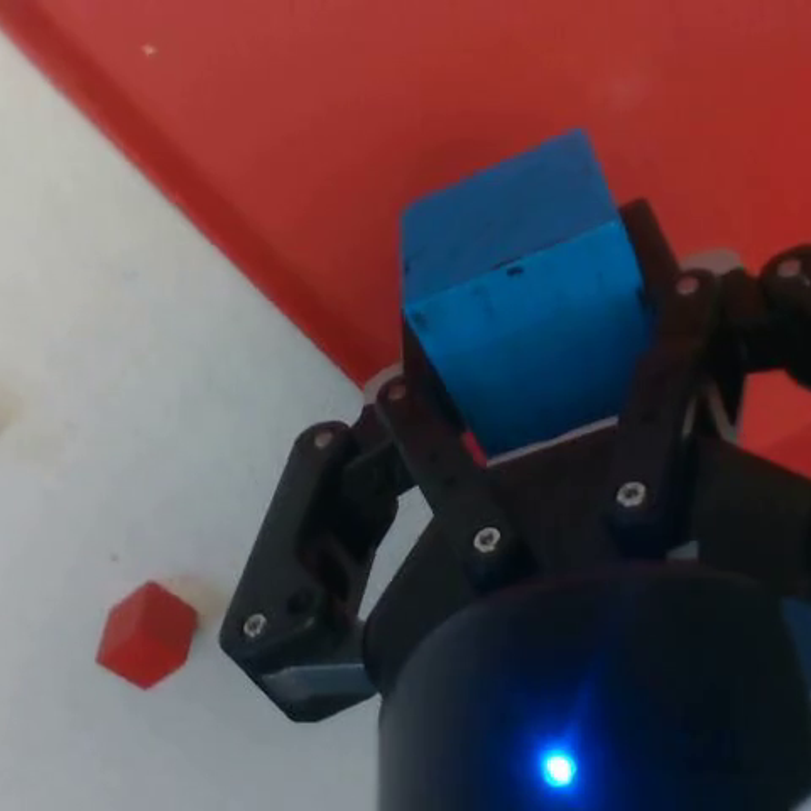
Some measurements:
Could you estimate how far the small red block near [149, 629] is from the camera?
(A) 43.7 cm (B) 21.4 cm
Answer:
A
Ignore everything else; how wide is the small red block near [149, 629]?
(A) 8.7 cm (B) 1.9 cm (C) 4.0 cm (D) 18.7 cm
Answer:
C
Judging from the image, how far is the red tray near [769, 122] from the small red block near [149, 629]?
(A) 18.1 cm (B) 30.9 cm (C) 10.6 cm
Answer:
B
